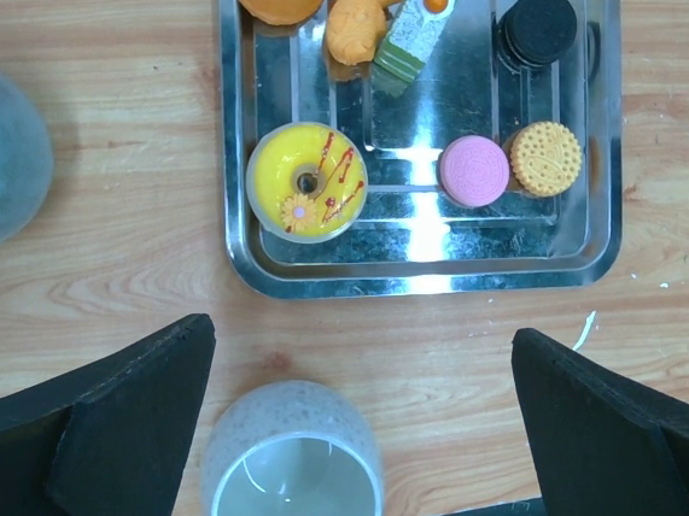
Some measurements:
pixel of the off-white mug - [292, 468]
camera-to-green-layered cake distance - 292 millimetres
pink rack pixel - no pink rack in this image
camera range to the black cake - 328 millimetres
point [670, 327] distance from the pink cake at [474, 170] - 188 millimetres
